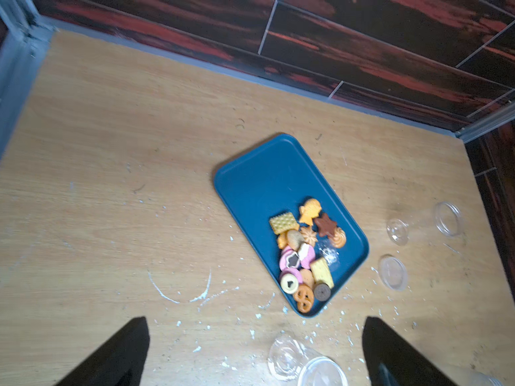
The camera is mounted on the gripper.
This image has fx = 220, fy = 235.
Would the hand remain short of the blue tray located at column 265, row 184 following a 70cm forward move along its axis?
no
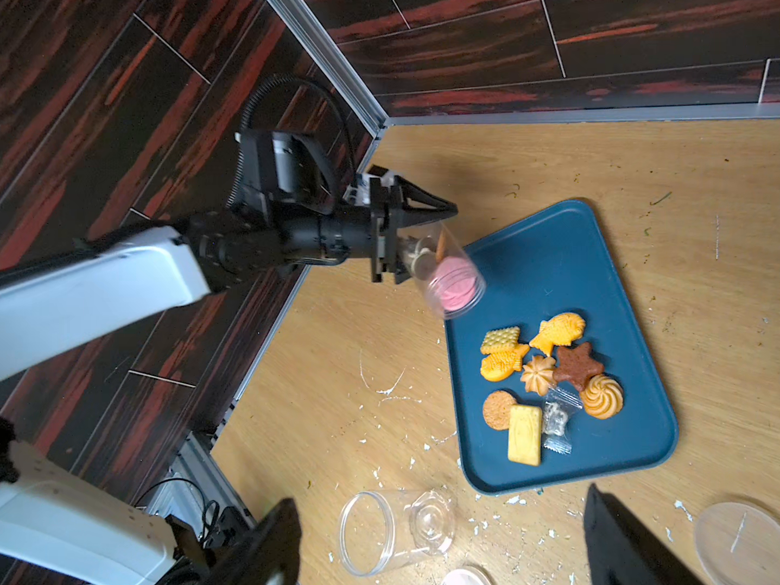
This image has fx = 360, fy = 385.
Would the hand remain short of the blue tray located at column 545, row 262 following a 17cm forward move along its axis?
yes
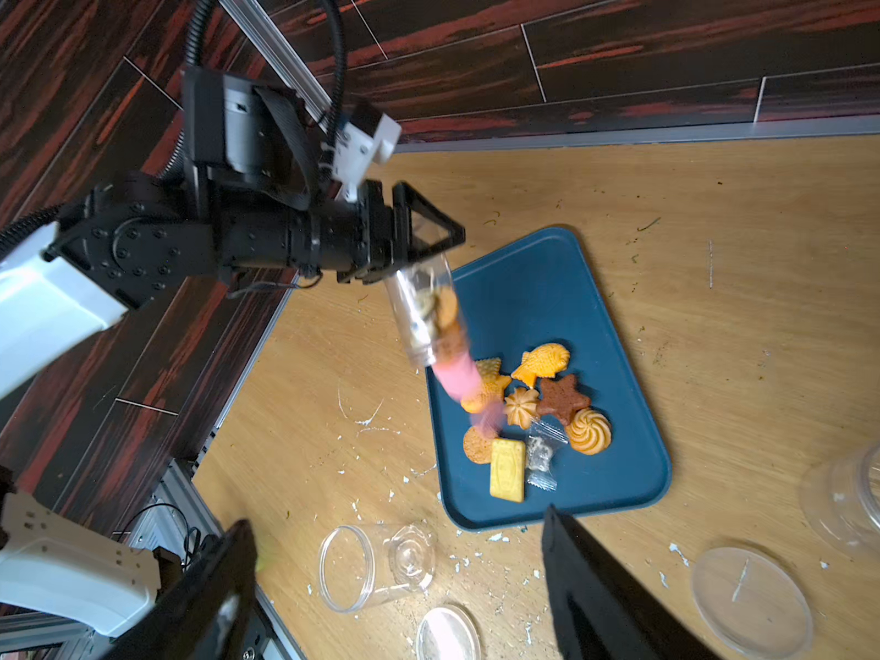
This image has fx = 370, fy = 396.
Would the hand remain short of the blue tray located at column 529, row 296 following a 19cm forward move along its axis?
yes
